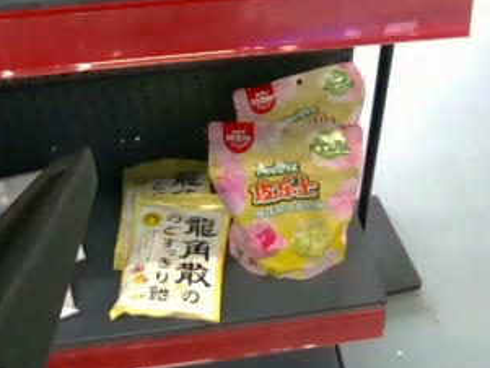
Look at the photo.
How about the yellow sachet at pixel (179, 227), does it exceed 27 centimeters across? Yes or no?
no

depth from camera for the yellow sachet at pixel (179, 227)
around 72.3 centimeters

